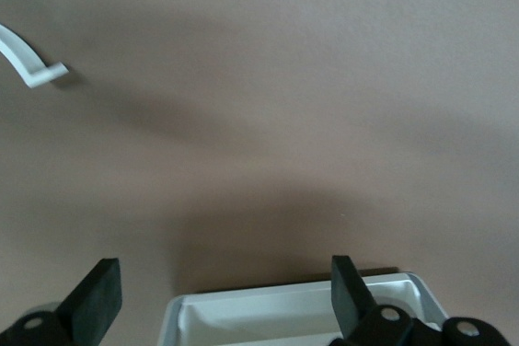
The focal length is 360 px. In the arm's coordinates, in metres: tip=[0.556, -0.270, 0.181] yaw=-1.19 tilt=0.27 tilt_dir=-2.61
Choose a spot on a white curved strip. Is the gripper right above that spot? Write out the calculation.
White curved strip: at (36, 74)
Where the gripper would land: (230, 127)
Offset right in the picture ≈ -0.159 m
Offset up in the picture ≈ 0.059 m
Picture right, in the arm's axes = (cos(yaw), sin(yaw)) = (cos(-1.19), sin(-1.19)) = (0.372, -0.928)
Picture up, in the arm's axes = (-sin(yaw), cos(yaw)) = (0.928, 0.372)
Move = offset right · picture right + offset up · picture up = -0.159 · (0.372, -0.928) + 0.059 · (0.928, 0.372) = (-0.004, 0.170) m
Goal = tip + move = (0.556, -0.270) + (-0.004, 0.170) = (0.552, -0.100) m
Distance to move = √((-0.004)² + 0.170²) = 0.170 m
Lined up (within 0.02 m)? 0.170 ≥ 0.02, so no
